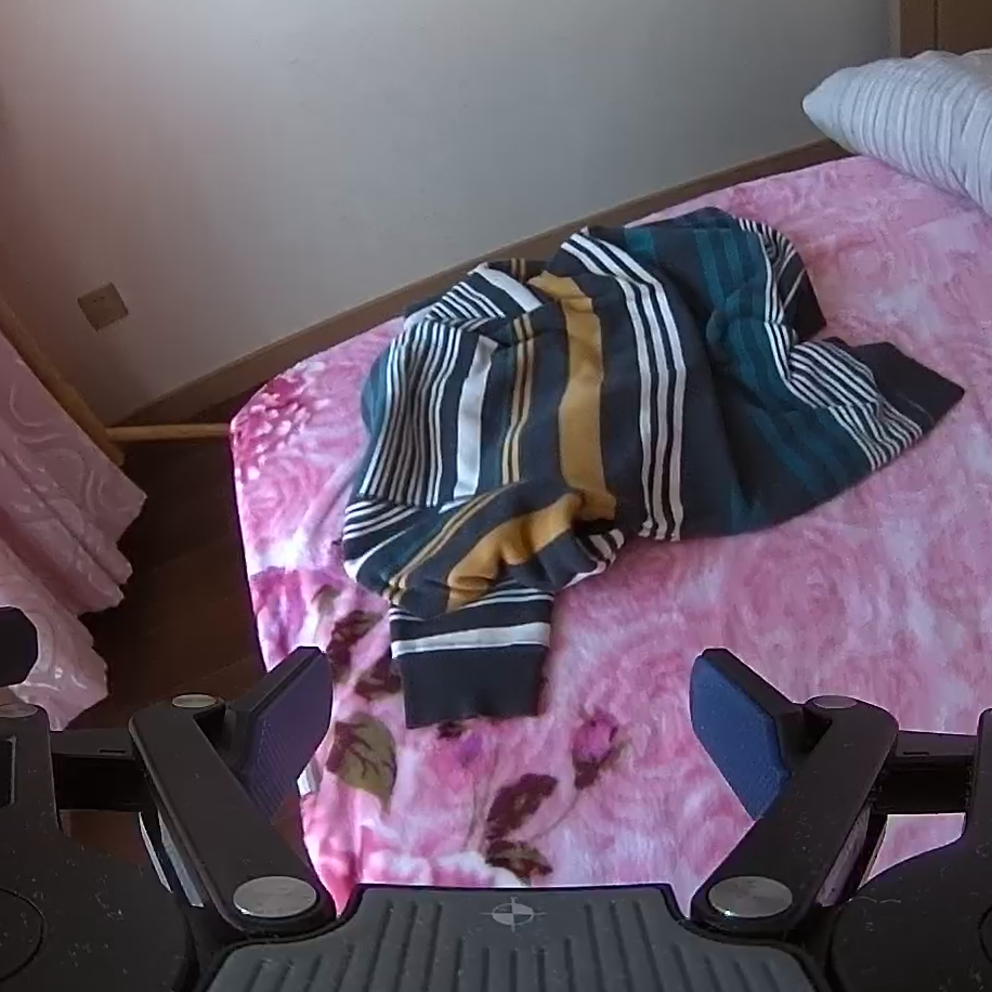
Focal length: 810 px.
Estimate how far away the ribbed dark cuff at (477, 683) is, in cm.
56.7
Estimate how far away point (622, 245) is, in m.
0.766
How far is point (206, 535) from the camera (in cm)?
140.9
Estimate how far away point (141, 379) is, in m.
1.609
